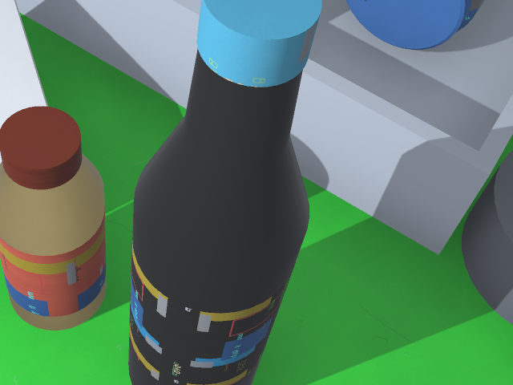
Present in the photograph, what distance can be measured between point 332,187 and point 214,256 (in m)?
0.209

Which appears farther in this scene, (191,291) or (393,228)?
(393,228)

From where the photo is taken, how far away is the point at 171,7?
427mm

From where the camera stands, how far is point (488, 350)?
1.376 ft

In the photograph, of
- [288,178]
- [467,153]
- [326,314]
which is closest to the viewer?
[288,178]

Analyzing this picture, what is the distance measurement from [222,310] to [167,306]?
0.021 m

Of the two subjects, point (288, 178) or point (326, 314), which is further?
point (326, 314)

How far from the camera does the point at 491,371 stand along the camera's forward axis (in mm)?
413

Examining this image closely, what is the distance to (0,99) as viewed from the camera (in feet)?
1.252

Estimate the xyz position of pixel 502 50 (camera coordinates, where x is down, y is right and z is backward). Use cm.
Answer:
(-9.3, 16.1, -54.2)

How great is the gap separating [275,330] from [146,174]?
16.3 centimetres

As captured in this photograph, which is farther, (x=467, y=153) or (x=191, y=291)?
(x=467, y=153)

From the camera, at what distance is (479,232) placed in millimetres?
429

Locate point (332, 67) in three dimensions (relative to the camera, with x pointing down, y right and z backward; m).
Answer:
(-0.077, 0.047, -0.512)

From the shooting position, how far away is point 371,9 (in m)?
0.512

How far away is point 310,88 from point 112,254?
131 millimetres

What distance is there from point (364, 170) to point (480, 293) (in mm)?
90

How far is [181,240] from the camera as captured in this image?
25.8 cm

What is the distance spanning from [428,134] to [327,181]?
0.255 ft

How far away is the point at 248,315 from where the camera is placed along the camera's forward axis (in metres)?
0.290

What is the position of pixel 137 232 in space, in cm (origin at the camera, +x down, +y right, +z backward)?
(1.3, -4.0, -27.6)

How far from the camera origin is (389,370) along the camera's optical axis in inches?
15.96

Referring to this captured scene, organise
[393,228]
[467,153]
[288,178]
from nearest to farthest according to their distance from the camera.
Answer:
[288,178]
[467,153]
[393,228]
